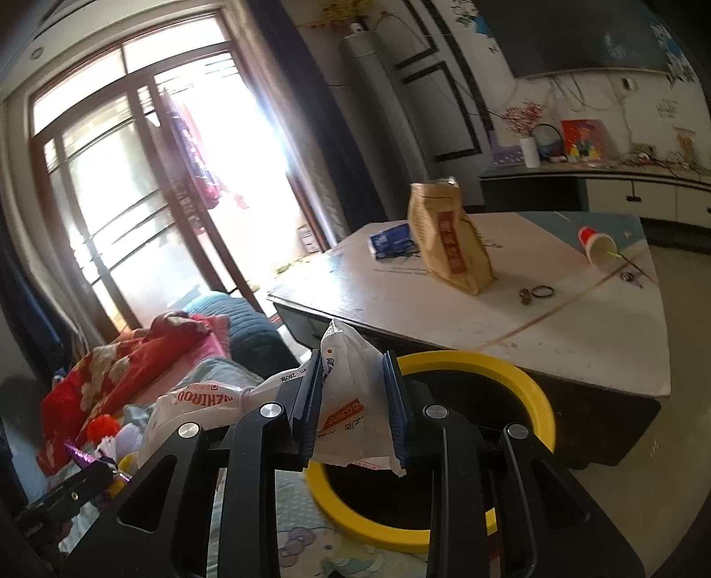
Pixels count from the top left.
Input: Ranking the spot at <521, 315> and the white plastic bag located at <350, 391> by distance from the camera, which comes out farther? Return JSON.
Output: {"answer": "spot at <521, 315>"}
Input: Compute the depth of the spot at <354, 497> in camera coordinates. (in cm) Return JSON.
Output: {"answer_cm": 23.5}
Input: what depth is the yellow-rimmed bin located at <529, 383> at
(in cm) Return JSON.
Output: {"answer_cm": 25.8}
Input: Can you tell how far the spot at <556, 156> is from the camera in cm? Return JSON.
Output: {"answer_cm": 127.0}
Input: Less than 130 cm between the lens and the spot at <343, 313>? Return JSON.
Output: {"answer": true}
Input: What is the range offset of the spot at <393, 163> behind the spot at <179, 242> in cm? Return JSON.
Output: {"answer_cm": 47.5}
